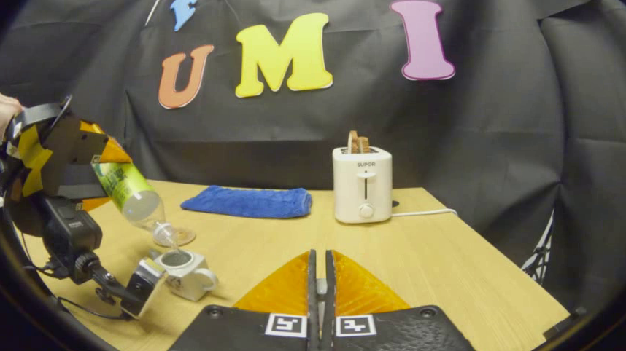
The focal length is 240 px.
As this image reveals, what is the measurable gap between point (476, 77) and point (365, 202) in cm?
51.0

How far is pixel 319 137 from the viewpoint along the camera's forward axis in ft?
2.270

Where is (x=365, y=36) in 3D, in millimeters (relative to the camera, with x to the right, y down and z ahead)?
(157, -473, 570)

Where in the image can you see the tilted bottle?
(129, 192)

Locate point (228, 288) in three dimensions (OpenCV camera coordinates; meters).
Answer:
(-0.116, 0.180, 0.269)

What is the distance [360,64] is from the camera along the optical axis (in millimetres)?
600

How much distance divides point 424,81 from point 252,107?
0.557 meters

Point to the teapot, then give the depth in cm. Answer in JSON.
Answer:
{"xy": [184, 271], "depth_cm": 21.4}

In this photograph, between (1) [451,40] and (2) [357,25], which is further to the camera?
(2) [357,25]

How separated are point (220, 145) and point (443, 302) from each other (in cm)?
80.9

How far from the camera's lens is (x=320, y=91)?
0.664 m

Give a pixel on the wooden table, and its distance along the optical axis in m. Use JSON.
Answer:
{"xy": [440, 269], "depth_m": 0.276}

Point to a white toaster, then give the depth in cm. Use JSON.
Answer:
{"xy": [362, 184], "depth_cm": 46.1}

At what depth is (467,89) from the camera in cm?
50.3

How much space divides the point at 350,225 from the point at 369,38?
1.959ft

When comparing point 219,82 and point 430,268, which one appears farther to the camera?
point 219,82

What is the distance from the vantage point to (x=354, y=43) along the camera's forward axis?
1.928 feet

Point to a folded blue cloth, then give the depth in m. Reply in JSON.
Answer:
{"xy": [249, 203], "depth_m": 0.605}

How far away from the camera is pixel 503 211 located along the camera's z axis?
0.530m

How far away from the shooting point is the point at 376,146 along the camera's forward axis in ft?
2.169

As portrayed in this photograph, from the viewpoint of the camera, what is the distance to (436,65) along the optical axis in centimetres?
50.1

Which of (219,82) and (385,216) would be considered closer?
(385,216)
